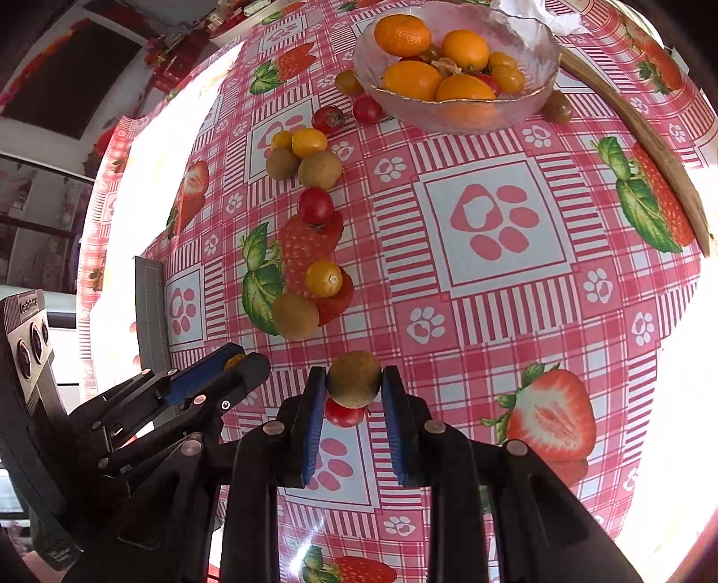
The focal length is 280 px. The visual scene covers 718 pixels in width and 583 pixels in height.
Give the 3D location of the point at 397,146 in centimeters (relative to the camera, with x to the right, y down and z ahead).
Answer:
(2.8, -9.9, 15.0)

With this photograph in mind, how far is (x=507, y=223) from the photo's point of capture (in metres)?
0.123

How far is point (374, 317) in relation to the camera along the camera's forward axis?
148 millimetres

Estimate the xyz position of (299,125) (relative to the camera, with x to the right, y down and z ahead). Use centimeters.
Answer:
(-4.3, -14.5, 18.6)

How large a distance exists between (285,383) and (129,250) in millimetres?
339

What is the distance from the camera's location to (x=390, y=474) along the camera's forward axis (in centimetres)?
13.5

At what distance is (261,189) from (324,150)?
6.7cm

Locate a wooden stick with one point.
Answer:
[650,148]

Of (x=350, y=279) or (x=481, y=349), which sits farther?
(x=350, y=279)

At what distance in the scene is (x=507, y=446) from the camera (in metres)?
0.062

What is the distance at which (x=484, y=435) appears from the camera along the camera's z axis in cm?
11.8

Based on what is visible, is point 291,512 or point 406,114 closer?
point 406,114

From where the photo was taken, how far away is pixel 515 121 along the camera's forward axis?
103mm

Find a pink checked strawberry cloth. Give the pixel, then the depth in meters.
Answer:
(493, 278), 0.125 meters

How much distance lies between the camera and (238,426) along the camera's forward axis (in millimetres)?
182

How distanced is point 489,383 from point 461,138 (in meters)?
0.140

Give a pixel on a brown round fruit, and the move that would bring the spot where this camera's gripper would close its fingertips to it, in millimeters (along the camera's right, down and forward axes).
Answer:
(354, 379), offset (0, -6, -18)

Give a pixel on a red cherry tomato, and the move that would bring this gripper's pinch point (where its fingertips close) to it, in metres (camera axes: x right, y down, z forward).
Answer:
[343, 414], offset (-0.006, 0.020, 0.005)

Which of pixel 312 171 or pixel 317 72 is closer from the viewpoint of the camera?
pixel 312 171

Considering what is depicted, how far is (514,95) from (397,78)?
3.05 inches

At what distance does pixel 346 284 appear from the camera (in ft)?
0.511
